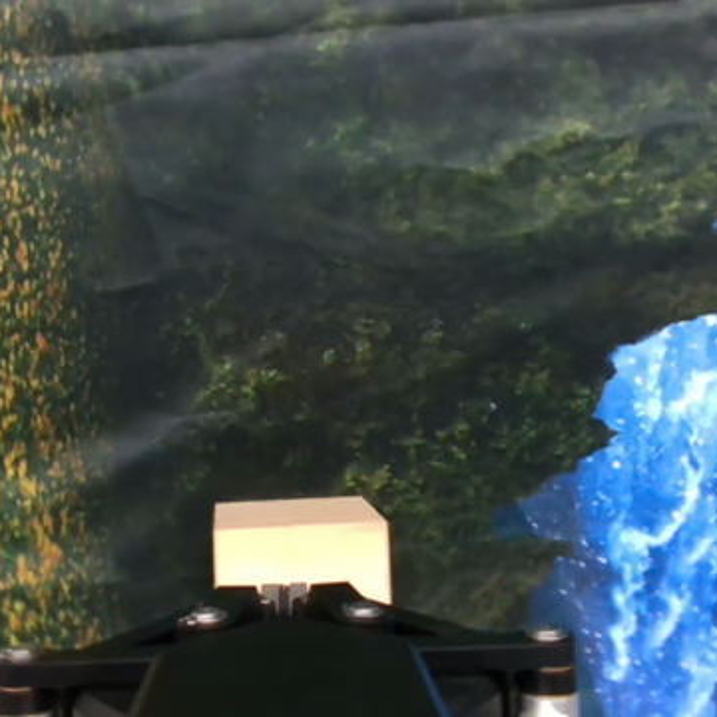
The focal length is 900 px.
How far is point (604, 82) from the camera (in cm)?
37.2
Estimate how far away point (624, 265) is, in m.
0.374
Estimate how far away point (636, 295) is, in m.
0.374
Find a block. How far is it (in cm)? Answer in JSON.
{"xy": [311, 540], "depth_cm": 30.8}
